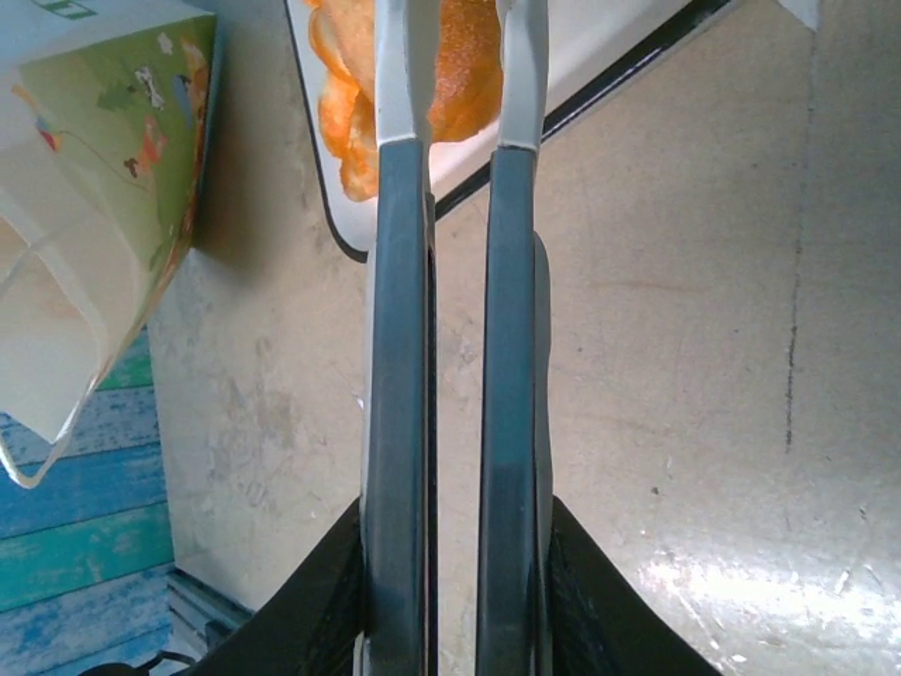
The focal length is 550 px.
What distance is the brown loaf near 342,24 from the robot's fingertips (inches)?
7.1 inches
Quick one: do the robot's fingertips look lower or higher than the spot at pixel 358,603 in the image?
higher
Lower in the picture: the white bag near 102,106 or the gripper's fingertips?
the gripper's fingertips
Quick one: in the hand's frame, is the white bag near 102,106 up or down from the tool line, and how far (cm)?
up: 4.4 centimetres
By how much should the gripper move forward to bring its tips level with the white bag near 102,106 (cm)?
26.0 centimetres
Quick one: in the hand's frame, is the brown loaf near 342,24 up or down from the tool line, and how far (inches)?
up: 3.2 inches
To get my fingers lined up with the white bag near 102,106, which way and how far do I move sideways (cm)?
left: 20.2 centimetres
